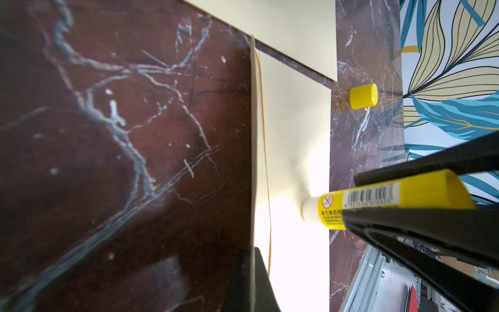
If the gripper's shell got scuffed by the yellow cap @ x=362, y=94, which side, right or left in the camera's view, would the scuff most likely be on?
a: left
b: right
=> b
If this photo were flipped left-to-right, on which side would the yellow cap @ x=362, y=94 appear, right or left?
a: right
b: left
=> b
